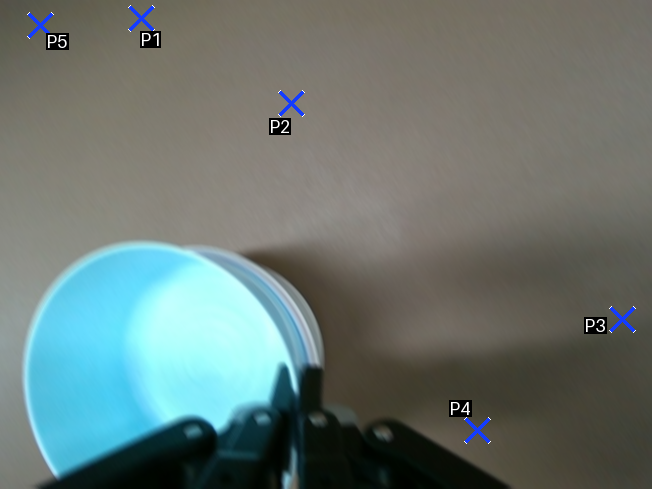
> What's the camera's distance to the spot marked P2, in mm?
225 millimeters
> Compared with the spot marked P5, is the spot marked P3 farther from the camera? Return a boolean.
false
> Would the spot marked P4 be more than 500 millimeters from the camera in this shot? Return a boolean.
false
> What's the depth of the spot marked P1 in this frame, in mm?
250 millimeters
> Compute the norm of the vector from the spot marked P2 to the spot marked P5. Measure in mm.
197 millimeters
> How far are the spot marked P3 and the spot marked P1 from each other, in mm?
322 millimeters
